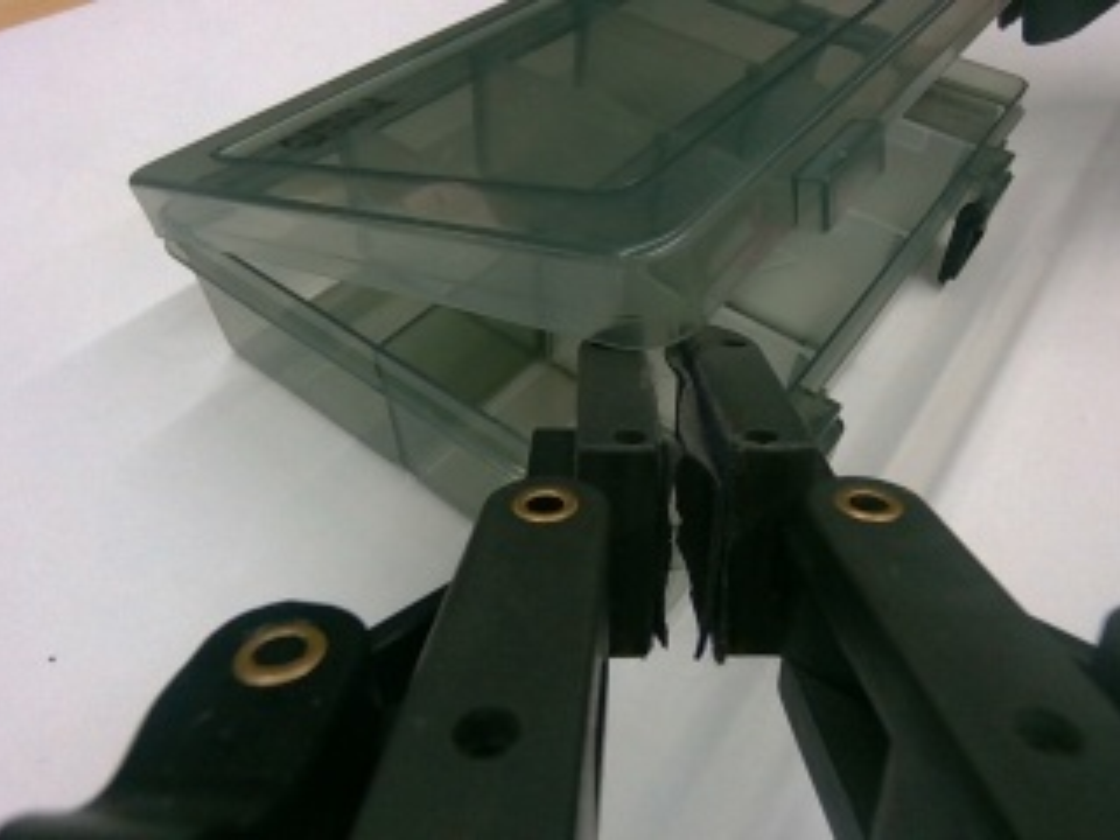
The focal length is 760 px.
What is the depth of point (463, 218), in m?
0.105
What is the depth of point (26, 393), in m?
0.174
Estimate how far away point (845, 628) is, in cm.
6.5
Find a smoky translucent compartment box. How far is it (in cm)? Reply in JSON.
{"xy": [726, 215], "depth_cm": 10.0}
